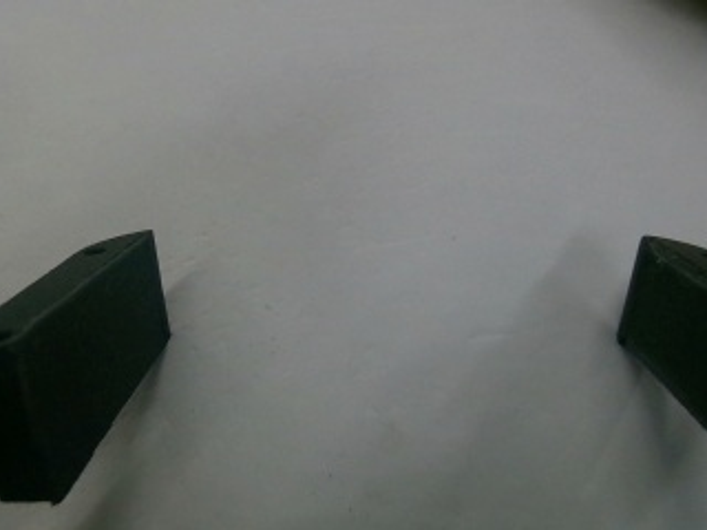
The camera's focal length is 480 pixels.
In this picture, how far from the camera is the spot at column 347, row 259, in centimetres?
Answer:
roughly 10.4 centimetres
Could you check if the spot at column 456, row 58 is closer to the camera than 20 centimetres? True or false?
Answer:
true
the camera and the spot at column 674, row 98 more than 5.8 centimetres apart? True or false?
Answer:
true
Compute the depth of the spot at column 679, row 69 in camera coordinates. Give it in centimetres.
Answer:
roughly 12.9 centimetres
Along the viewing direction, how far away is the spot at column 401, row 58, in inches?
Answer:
roughly 5.1 inches
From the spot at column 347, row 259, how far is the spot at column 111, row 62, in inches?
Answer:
roughly 3.3 inches
